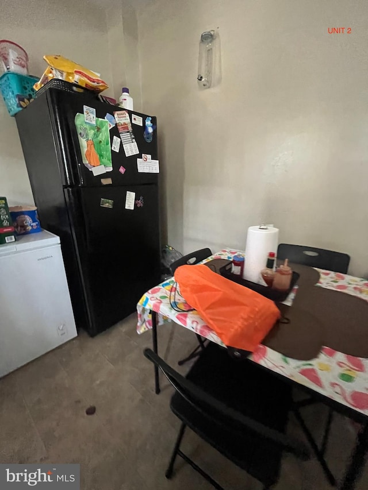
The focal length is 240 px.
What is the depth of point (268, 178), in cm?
171.2
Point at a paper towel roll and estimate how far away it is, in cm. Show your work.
Location: (259, 251)
Edges: (250, 280), (265, 226)
Apparent size = sqrt((265 - 250)^2 + (280 - 226)^2) = 56 px
Actual size: about 25.4 cm
Distance = focal length * actual size / apparent size = 240 * 25.4 / 56 = 108.9 cm
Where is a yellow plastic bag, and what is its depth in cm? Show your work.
Location: (70, 74)
Edges: (46, 68), (108, 85)
Apparent size = sqrt((108 - 46)^2 + (85 - 68)^2) = 64 px
Actual size: about 36.8 cm
Distance = focal length * actual size / apparent size = 240 * 36.8 / 64 = 138.0 cm
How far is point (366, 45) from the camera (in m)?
1.266
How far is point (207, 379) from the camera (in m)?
1.047
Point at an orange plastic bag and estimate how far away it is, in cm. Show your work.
Location: (227, 307)
Edges: (176, 270), (265, 334)
Apparent size = sqrt((265 - 176)^2 + (334 - 270)^2) = 110 px
Actual size: about 40.1 cm
Distance = focal length * actual size / apparent size = 240 * 40.1 / 110 = 87.5 cm
